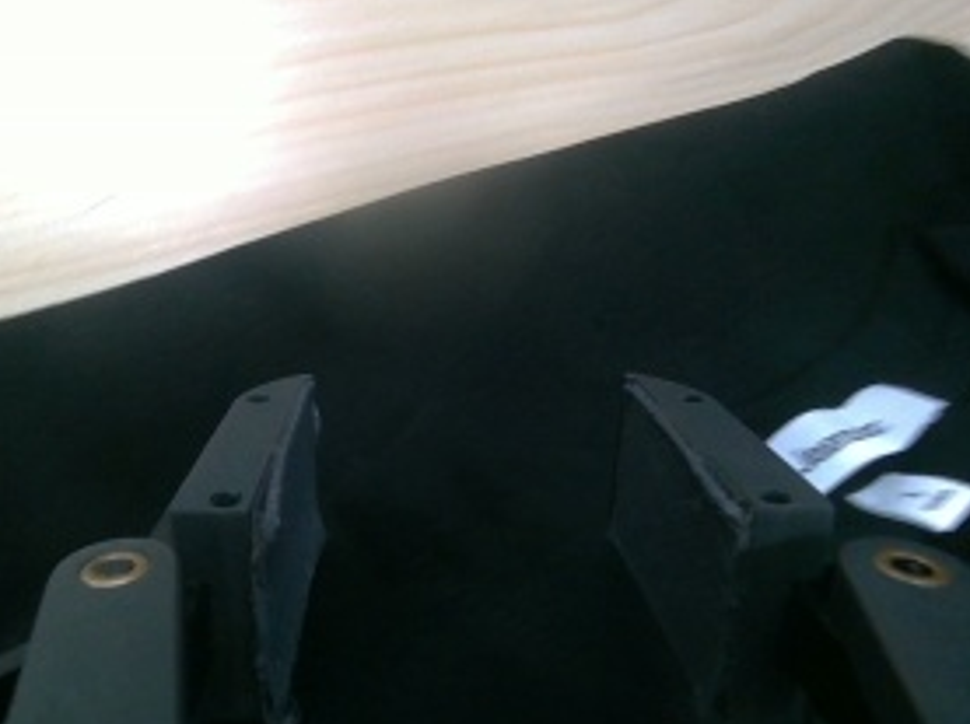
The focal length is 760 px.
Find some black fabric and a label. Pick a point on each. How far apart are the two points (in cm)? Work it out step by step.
Black fabric: at (765, 250), depth ≈ 19.3 cm
Label: at (831, 442), depth ≈ 16.7 cm
Gap in the image plane ≈ 4.7 cm
Depth gap = 19.3 - 16.7 = 2.6 cm
Distance = √(gap in the image plane² + depth gap²) = √(4.7² + 2.6²) = 5.4 cm
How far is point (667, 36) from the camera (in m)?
0.259
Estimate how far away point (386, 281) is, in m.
0.161
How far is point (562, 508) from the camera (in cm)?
13.1
